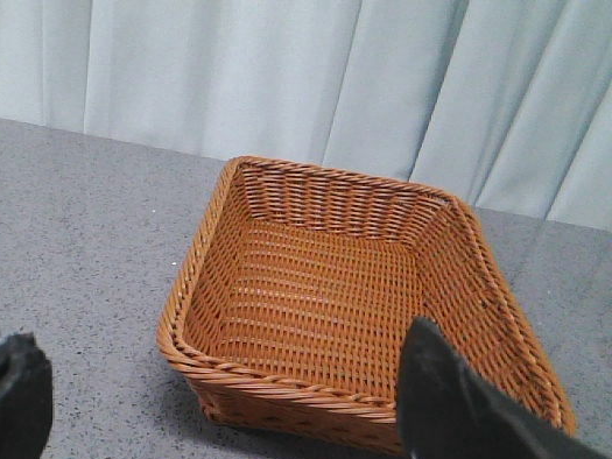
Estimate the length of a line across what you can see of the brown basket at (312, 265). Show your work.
Actual size: about 24.5 cm
Opposite edges: (176, 278), (537, 341)
Size in the image = sqrt((537 - 176)^2 + (341 - 278)^2) = 366 px
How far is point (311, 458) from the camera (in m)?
0.353
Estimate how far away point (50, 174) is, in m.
0.640
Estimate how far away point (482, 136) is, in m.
0.700
